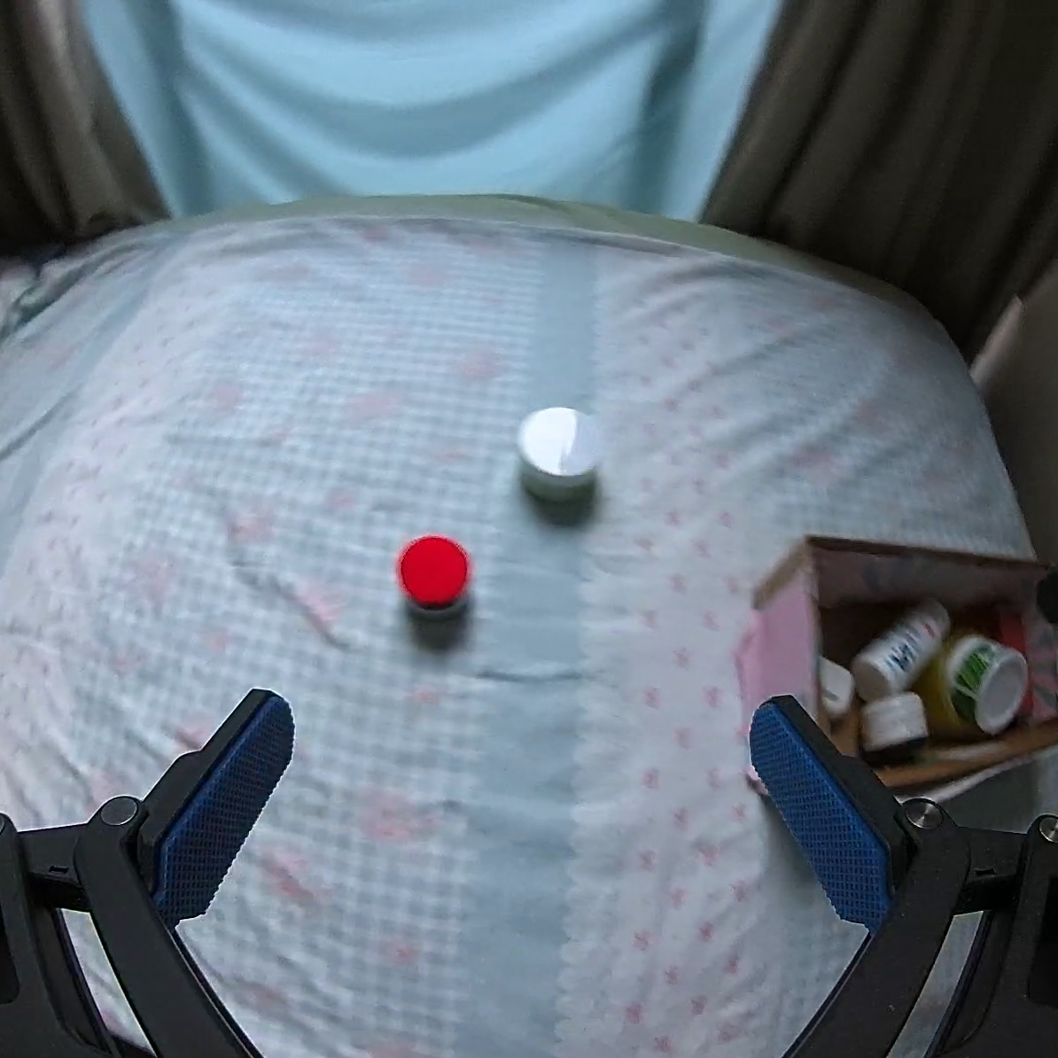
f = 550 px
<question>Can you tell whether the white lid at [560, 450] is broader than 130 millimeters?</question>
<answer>no</answer>
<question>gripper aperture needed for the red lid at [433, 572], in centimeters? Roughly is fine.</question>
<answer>About 5 centimeters, judging by the image.</answer>
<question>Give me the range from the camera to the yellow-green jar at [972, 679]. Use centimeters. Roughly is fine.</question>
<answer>The yellow-green jar at [972, 679] sits about 32 centimeters away.</answer>
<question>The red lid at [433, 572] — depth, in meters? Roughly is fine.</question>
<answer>I'd estimate 0.38 meters.</answer>
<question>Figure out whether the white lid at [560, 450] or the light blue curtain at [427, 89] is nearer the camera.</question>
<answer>The white lid sits closer.</answer>
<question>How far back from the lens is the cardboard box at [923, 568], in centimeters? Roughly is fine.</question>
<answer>I'd estimate 35 centimeters.</answer>
